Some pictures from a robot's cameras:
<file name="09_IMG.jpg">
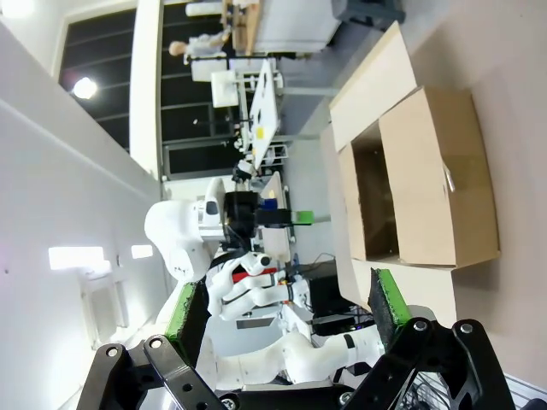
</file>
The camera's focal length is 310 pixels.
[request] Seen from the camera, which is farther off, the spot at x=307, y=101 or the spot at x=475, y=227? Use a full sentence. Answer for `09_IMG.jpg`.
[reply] For the spot at x=307, y=101 versus the spot at x=475, y=227, the deeper object is the spot at x=307, y=101.
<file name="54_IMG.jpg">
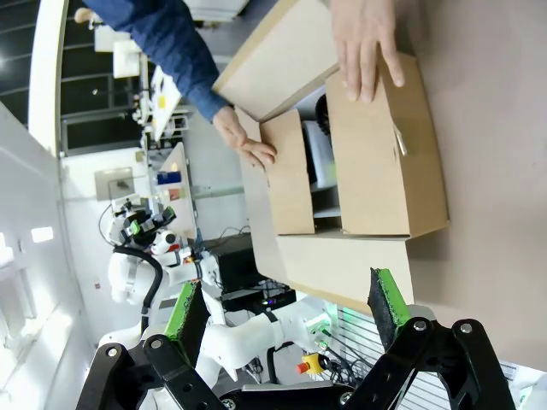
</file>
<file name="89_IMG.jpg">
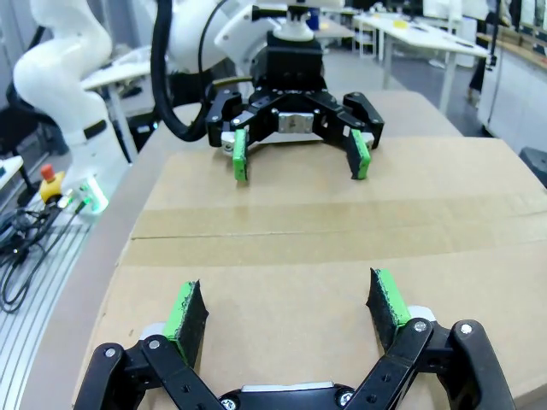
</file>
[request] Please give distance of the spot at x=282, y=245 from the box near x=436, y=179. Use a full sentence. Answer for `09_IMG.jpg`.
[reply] From the spot at x=282, y=245 to the box near x=436, y=179 it is 1.83 m.
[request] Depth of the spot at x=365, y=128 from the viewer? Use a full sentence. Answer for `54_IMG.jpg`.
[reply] Looking through the camera, the spot at x=365, y=128 is about 0.38 m away.
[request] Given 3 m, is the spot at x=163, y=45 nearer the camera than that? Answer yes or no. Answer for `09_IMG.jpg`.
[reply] No.
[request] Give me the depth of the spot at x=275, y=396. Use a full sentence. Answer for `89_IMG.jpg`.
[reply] The camera sees the spot at x=275, y=396 at a depth of 0.08 m.
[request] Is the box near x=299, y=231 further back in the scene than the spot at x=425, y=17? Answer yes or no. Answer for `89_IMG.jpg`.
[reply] No.
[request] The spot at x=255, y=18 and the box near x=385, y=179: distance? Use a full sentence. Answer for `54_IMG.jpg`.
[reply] The segment joining the spot at x=255, y=18 and the box near x=385, y=179 has a length of 2.73 m.
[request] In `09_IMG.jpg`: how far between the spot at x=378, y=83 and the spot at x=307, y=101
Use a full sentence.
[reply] In the real scene, the spot at x=378, y=83 and the spot at x=307, y=101 are separated by 3.27 m, point to point.
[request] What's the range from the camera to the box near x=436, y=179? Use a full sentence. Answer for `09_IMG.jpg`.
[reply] The photo places the box near x=436, y=179 at a depth of 0.38 m.
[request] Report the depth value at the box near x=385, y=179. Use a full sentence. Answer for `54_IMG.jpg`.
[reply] The estimated depth of the box near x=385, y=179 from the camera is 0.37 m.
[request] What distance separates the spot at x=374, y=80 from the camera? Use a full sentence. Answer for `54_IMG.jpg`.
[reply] The camera sees the spot at x=374, y=80 at a depth of 0.34 m.
